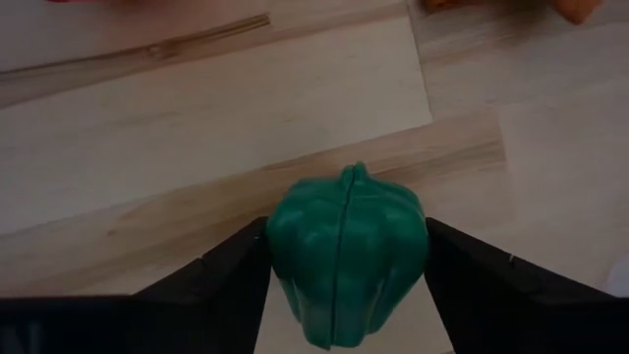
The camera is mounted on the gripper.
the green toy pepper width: 43 mm
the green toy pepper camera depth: 80 mm
